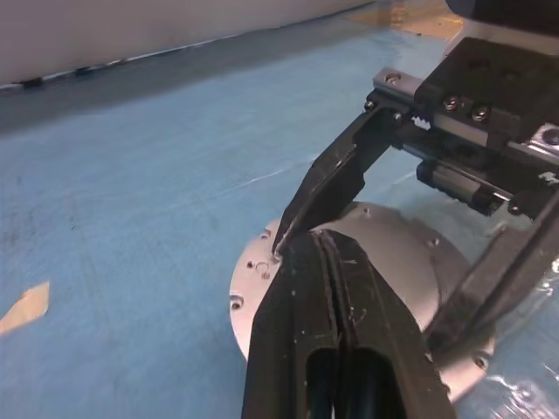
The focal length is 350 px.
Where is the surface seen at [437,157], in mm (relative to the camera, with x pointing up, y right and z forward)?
(22, 63, 138)

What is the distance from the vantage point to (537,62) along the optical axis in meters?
0.102

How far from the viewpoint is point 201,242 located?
214mm

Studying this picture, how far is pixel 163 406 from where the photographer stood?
5.45 inches

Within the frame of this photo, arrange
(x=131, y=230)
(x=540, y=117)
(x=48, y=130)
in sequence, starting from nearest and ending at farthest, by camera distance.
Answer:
(x=540, y=117) → (x=131, y=230) → (x=48, y=130)

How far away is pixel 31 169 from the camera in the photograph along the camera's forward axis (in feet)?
1.007

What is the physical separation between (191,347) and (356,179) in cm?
10.7

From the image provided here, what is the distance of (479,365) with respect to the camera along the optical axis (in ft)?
0.333

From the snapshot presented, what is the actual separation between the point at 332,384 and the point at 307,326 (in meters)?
0.012

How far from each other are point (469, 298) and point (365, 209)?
0.065 m

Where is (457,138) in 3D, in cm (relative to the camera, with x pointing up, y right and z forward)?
(2.8, 6.6, 12.8)

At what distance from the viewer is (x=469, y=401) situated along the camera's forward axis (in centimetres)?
13.1

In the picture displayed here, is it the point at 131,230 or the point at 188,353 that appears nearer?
the point at 188,353

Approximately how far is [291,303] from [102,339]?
0.458ft

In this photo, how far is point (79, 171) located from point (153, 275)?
16.2 centimetres

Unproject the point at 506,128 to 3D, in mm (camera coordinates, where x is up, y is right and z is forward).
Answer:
(26, 68, 103)

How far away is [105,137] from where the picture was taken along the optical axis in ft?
1.143

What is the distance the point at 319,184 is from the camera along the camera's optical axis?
0.447ft

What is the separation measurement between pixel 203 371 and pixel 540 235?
136 millimetres

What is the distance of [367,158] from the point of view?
147mm

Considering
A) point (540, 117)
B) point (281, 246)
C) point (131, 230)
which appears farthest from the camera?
point (131, 230)

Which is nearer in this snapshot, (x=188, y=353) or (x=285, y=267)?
(x=285, y=267)

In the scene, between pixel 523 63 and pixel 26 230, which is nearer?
pixel 523 63
